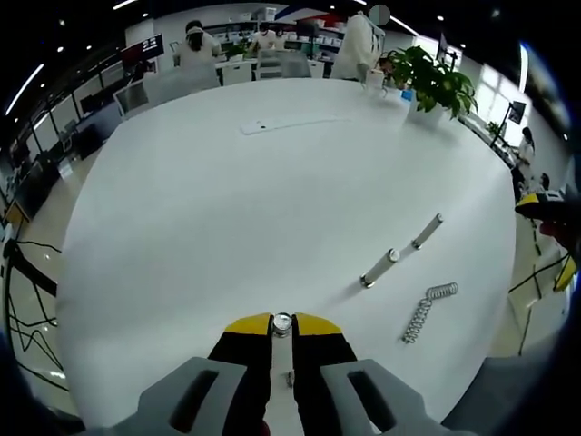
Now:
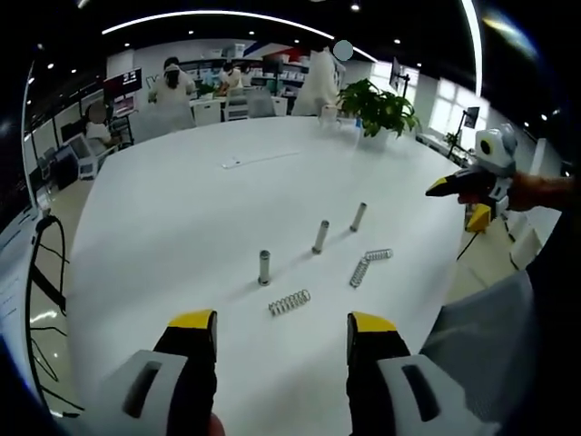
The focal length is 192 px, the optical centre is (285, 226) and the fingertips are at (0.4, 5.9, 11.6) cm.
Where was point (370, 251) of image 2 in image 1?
[434, 286]
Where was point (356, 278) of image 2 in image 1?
[411, 329]
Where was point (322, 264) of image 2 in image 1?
[372, 302]
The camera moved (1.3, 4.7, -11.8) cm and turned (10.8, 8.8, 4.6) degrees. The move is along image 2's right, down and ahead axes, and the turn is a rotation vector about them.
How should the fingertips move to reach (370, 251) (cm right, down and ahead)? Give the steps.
Match in image 1: (434, 286)
Lens distortion: too large to triangulate
Estimated depth: about 30.8 cm
Right of the camera: about 14.8 cm
Down from the camera: about 4.3 cm
From the fingertips = (right, down, depth) - fingertips = (14.8, 4.3, 30.8) - (0.4, 5.9, 11.6) = (14.4, -1.6, 19.2) cm
Would the fingertips close on that exact spot? no
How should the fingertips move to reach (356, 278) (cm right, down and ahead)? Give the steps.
Match in image 1: (411, 329)
Lens distortion: too large to triangulate
Estimated depth: about 26.0 cm
Right of the camera: about 10.3 cm
Down from the camera: about 7.6 cm
From the fingertips = (right, down, depth) - fingertips = (10.3, 7.6, 26.0) - (0.4, 5.9, 11.6) = (9.9, 1.7, 14.4) cm
Would the fingertips close on that exact spot? no
